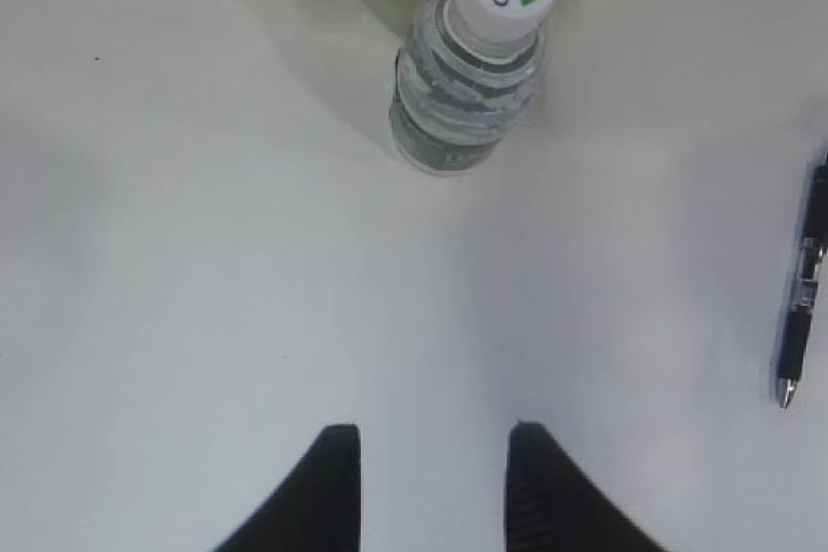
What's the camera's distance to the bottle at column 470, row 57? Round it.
25cm

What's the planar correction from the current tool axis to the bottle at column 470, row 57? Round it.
right: 1cm / up: 6cm

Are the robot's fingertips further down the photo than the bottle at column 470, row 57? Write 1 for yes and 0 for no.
1

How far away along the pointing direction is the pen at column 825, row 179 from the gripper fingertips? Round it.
31cm

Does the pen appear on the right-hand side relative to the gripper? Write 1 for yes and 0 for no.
1

